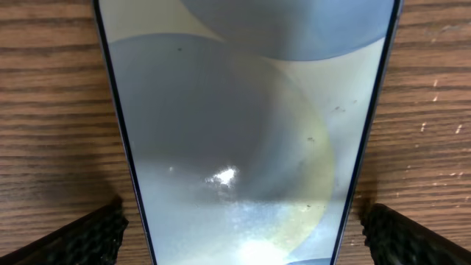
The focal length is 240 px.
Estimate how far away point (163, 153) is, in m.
0.083
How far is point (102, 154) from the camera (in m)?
0.085
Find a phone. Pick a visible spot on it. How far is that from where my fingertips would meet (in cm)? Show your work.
Where the fingertips would meet: at (233, 217), depth ≈ 9.5 cm
Phone: at (246, 76), depth ≈ 7.2 cm
Forward = object depth - fingertip depth = 7.2 - 9.5 = -2.3 cm
Right of the fingertips ≈ 0.4 cm
Down from the fingertips ≈ -5.1 cm
Straight-line distance = √(forward² + right² + down²) = √((-2.3)² + 0.4² + (-5.1)²) = 5.6 cm
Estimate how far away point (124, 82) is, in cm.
7.3
